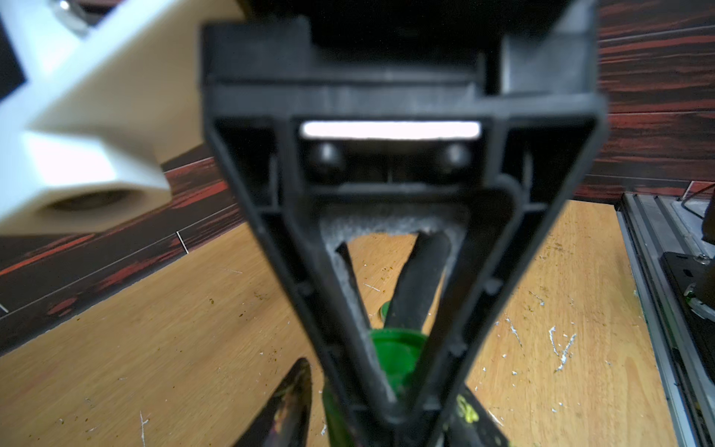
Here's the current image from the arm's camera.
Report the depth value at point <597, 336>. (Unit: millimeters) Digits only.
275

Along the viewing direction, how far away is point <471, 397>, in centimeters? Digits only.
7.3

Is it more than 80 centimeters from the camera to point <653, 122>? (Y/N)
N

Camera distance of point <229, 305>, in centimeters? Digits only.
37.3

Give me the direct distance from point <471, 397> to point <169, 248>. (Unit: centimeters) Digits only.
59.9

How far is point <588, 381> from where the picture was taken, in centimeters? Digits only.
23.9

